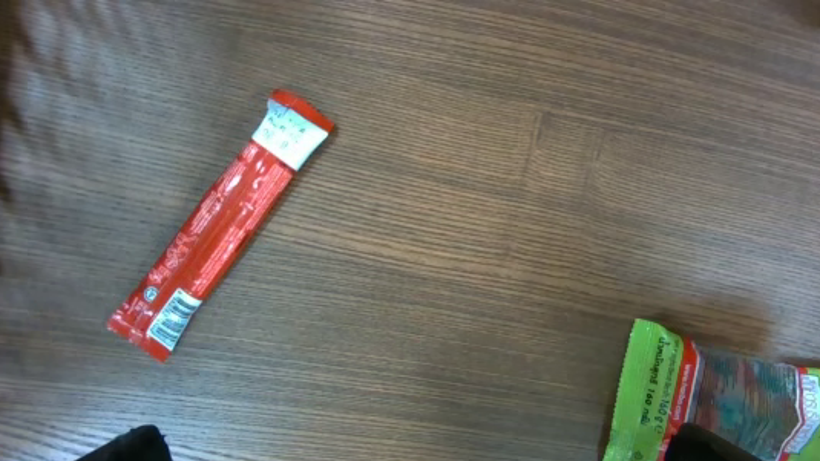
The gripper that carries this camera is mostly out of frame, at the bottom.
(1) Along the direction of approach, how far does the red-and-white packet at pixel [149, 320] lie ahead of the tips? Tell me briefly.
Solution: 14.6 centimetres in the pointing direction.
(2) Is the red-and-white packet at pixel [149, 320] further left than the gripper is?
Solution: yes
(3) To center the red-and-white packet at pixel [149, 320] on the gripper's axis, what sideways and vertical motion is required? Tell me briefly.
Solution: Move the gripper 13.9 centimetres left and 6.0 centimetres down.
